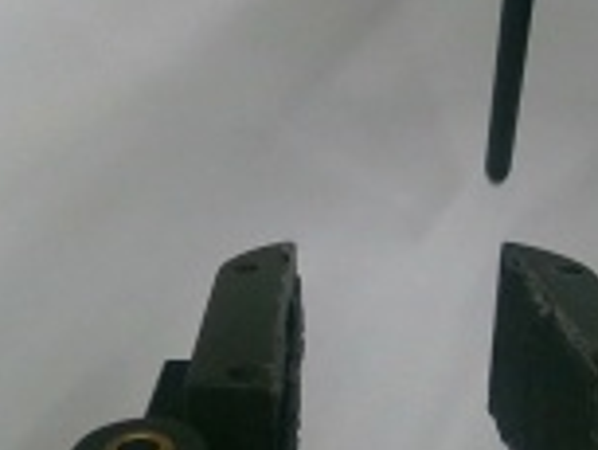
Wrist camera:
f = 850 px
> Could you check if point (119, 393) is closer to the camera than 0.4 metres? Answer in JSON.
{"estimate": true}
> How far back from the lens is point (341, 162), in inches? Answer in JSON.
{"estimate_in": 8.9}
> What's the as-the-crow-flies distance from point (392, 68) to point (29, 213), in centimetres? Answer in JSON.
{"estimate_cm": 11.0}
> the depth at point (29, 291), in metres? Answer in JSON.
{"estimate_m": 0.192}
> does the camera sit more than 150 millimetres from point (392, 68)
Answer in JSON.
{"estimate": true}
